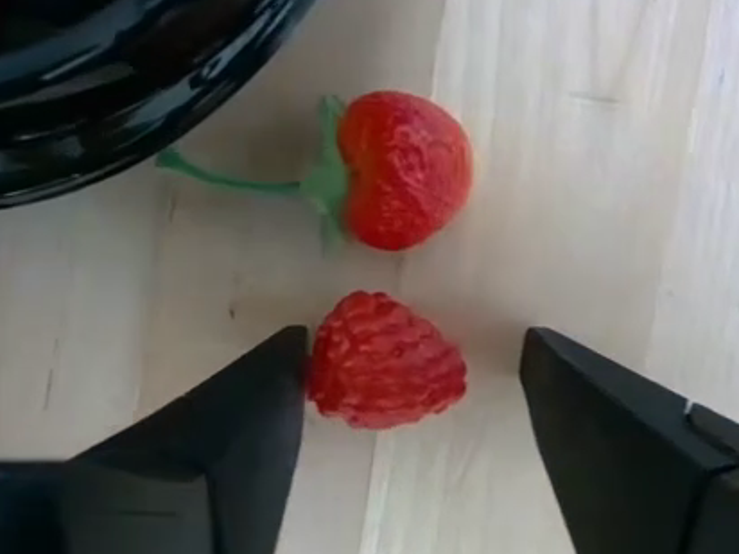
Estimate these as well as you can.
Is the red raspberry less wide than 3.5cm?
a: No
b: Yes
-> b: Yes
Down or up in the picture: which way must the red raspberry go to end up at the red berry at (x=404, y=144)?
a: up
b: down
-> a: up
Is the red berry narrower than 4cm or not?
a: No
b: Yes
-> b: Yes
